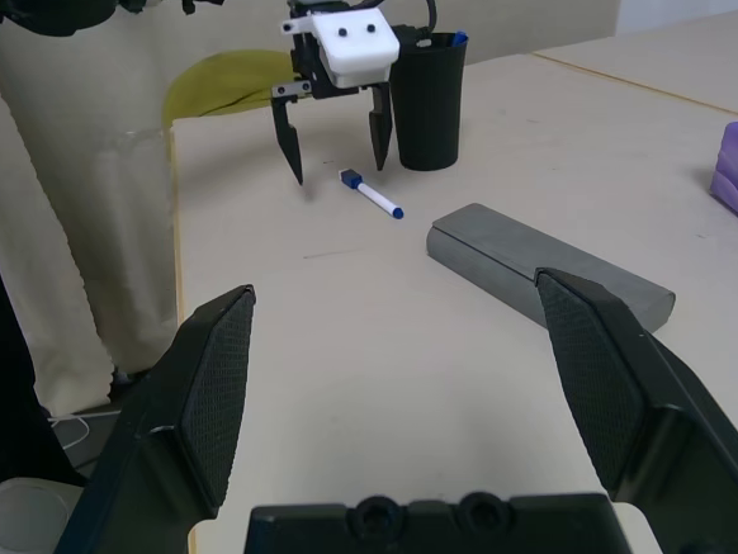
The nearer to the camera, of the spot at (157,346) and the spot at (51,334), is the spot at (51,334).
Of the spot at (481,304) and the spot at (704,200), the one in front from the camera's view is the spot at (481,304).
The camera depth at the spot at (20,306) is 107.8 cm.
The distance between the lens and the spot at (179,312) is 36.6 cm.
The range from the camera to the spot at (79,105) is 96.7 cm.
The spot at (20,306) lies at a distance from the spot at (157,346) of about 34.2 cm.
Measured in 3D, the distance from the spot at (79,105) to the spot at (51,334) is 53.4 cm.
Measured point to point, the spot at (179,312) and the spot at (704,200) are 42.7 cm apart.
